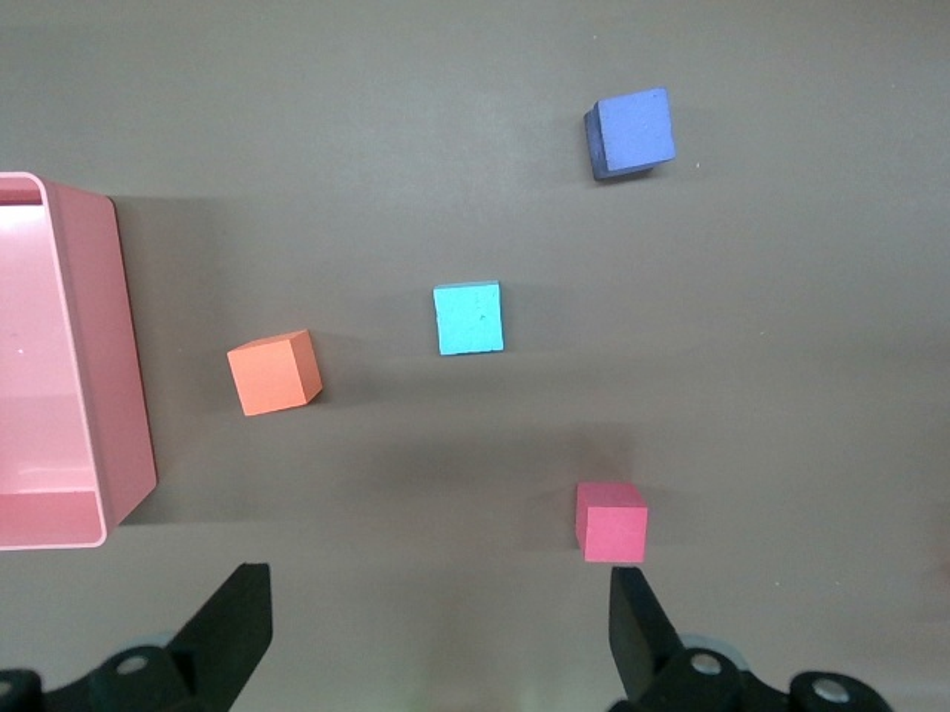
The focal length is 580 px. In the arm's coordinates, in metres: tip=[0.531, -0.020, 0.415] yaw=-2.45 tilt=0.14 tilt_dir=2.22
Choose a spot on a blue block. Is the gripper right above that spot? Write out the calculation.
Blue block: pixel (628, 126)
Spot straight below the gripper: (469, 340)
Gap right in the image ≈ 0.137 m
Gap up in the image ≈ 0.178 m
Image right, in the arm's axes = (cos(yaw), sin(yaw)) = (cos(-2.45), sin(-2.45)) = (-0.770, -0.638)
Image up, in the arm's axes = (-sin(yaw), cos(yaw)) = (0.638, -0.770)
Move = gap right · image right + gap up · image up = 0.137 · (-0.770, -0.638) + 0.178 · (0.638, -0.770) = (0.008, -0.224) m
Goal = tip + move = (0.531, -0.020) + (0.008, -0.224) = (0.539, -0.244) m
Length of the move = √(0.008² + (-0.224)²) = 0.224 m
Lined up (within 0.02 m)? 0.224 ≥ 0.02, so no
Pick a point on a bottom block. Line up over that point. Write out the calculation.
Bottom block: pixel (612, 508)
Spot straight below the gripper: (469, 340)
Gap right in the image ≈ 0.132 m
Gap up in the image ≈ -0.167 m
Image right, in the arm's axes = (cos(yaw), sin(yaw)) = (cos(-2.45), sin(-2.45)) = (-0.770, -0.638)
Image up, in the arm's axes = (-sin(yaw), cos(yaw)) = (0.638, -0.770)
Move = gap right · image right + gap up · image up = 0.132 · (-0.770, -0.638) + (-0.167) · (0.638, -0.770) = (-0.208, 0.044) m
Goal = tip + move = (0.531, -0.020) + (-0.208, 0.044) = (0.323, 0.024) m
Length of the move = √((-0.208)² + 0.044²) = 0.213 m
Lined up before the move (within 0.02 m)? 0.213 ≥ 0.02, so no
